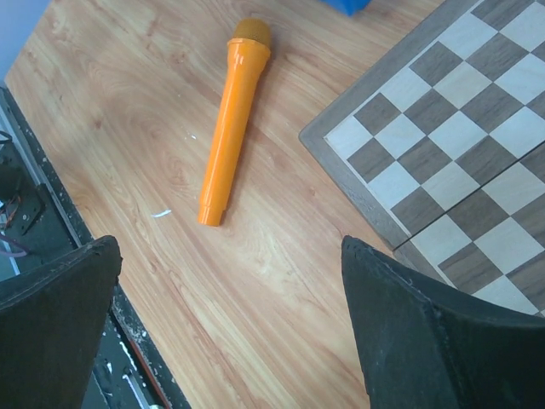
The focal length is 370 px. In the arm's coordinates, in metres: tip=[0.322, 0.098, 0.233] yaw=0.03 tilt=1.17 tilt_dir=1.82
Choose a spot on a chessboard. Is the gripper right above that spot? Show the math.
Chessboard: pixel (497, 129)
Spot straight below the gripper: (347, 270)
Gap right in the image ≈ 0.129 m
Gap up in the image ≈ 0.101 m
Image right, in the arm's axes = (cos(yaw), sin(yaw)) = (cos(0.03), sin(0.03)) = (1.000, 0.030)
Image up, in the arm's axes = (-sin(yaw), cos(yaw)) = (-0.030, 1.000)
Move = gap right × image right + gap up × image up = 0.129 × (1.000, 0.030) + 0.101 × (-0.030, 1.000) = (0.126, 0.105) m
New position = tip + move = (0.322, 0.098) + (0.126, 0.105) = (0.448, 0.203) m
Length of the move = √(0.126² + 0.105²) = 0.164 m
Lined up (within 0.02 m)? 0.164 ≥ 0.02, so no
